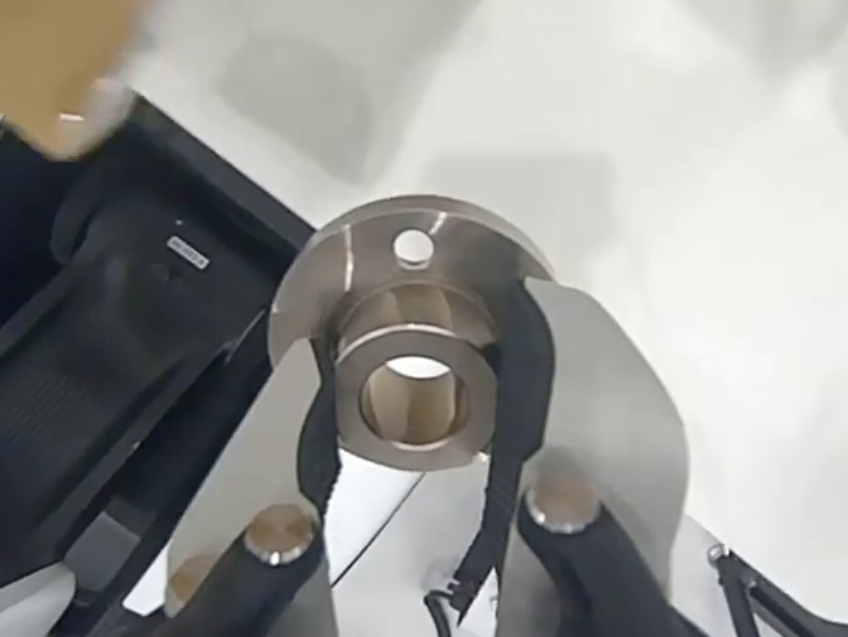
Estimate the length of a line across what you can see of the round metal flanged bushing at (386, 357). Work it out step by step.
Actual size ≈ 4.8 cm
Opposite edges: (352, 452), (444, 199)
Size in pixels = √((444 - 352)² + (452 - 199)²) = 269 px
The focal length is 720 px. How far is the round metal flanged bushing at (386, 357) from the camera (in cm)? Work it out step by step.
Distance = focal length × actual size / size in pixels = 720 × 4.8 / 269 = 12.8 cm
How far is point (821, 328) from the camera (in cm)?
26.1
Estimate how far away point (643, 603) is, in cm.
7.7
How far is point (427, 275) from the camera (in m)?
0.128
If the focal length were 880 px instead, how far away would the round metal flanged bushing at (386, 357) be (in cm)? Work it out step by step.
Distance = focal length × actual size / size in pixels = 880 × 4.8 / 269 = 15.7 cm
